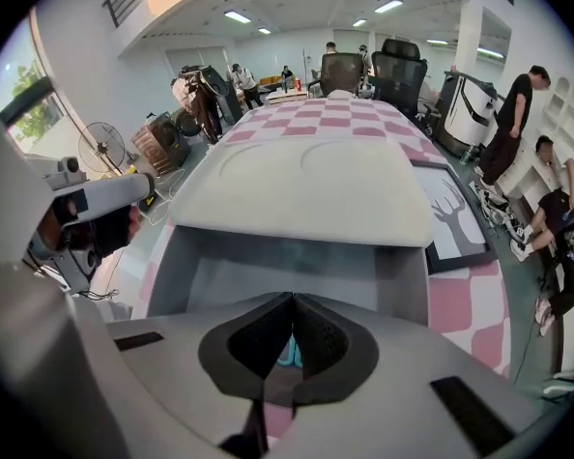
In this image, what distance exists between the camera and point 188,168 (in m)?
2.050

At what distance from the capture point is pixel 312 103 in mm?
437

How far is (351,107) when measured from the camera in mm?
377

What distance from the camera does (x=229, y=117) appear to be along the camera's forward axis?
10.646ft

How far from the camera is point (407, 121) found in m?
0.299

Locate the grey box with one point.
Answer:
(272, 261)

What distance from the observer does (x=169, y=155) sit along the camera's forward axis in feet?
6.488

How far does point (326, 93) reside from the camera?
1.330 meters

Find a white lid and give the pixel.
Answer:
[301, 188]

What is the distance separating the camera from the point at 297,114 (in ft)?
1.295

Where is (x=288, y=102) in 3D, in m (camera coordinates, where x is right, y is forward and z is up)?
(0.000, 0.483, 0.520)

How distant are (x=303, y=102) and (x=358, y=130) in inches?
12.89

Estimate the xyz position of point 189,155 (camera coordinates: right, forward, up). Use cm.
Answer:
(-187.7, 233.2, 139.8)

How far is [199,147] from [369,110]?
314.6 cm
